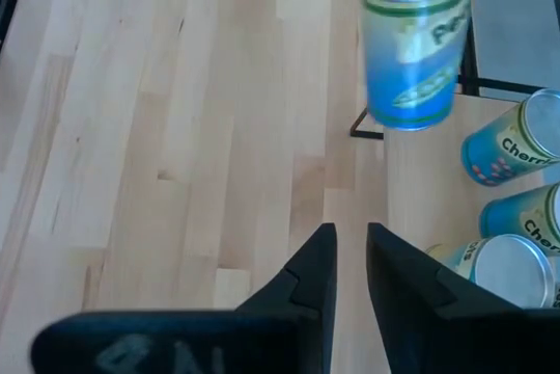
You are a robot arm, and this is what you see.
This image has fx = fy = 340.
Horizontal move in the image needed to bring the blue-and-green labelled can at [415, 30] to the blue-labelled can at [500, 261]: right.
The vertical direction in the picture that takes the blue-and-green labelled can at [415, 30] to the blue-labelled can at [500, 261] is down.
